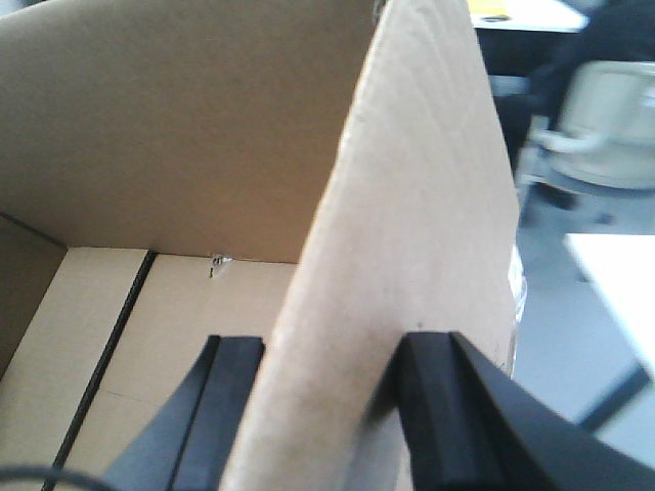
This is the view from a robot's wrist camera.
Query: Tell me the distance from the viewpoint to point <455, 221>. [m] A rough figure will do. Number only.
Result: 0.17
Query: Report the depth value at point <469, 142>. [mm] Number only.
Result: 179
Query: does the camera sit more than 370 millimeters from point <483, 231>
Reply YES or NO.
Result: NO
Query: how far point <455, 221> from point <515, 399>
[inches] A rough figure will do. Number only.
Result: 4
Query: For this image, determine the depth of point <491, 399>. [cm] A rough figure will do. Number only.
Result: 8
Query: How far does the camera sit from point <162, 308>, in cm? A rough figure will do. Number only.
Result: 40
